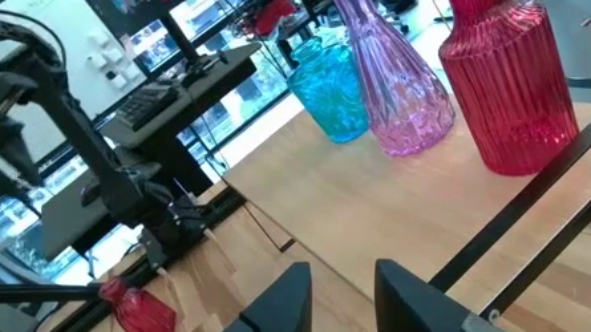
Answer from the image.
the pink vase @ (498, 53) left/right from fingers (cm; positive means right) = +9.2
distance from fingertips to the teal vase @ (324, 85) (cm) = 32.2
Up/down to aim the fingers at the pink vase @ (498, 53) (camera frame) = up
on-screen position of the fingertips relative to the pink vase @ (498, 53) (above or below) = below
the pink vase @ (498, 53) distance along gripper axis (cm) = 14.4
